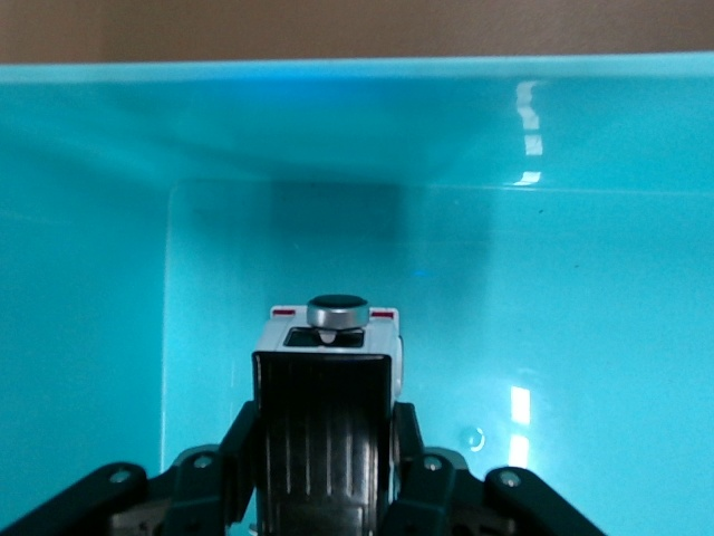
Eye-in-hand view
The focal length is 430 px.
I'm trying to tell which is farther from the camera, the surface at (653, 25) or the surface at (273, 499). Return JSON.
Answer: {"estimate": "surface at (653, 25)"}
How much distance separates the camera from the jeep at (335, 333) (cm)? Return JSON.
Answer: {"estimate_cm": 12.9}
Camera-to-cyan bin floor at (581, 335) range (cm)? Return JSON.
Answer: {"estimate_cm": 18.1}
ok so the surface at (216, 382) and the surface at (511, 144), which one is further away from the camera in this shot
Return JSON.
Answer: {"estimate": "surface at (216, 382)"}
